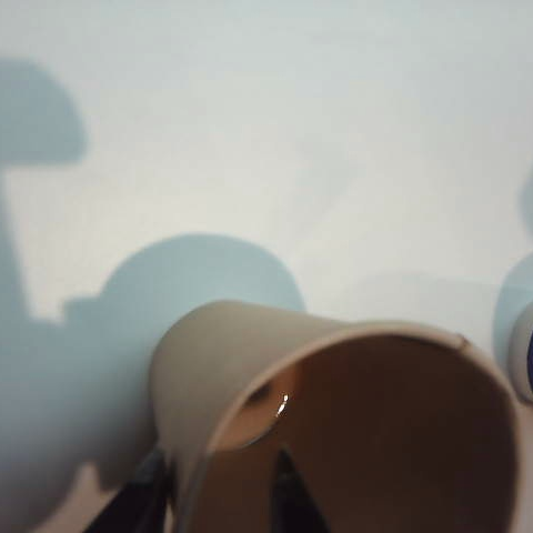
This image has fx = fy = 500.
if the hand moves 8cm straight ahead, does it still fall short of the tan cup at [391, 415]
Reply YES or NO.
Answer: NO.
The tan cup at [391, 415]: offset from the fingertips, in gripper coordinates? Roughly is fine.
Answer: Shift 4cm right, 3cm down and 4cm forward.
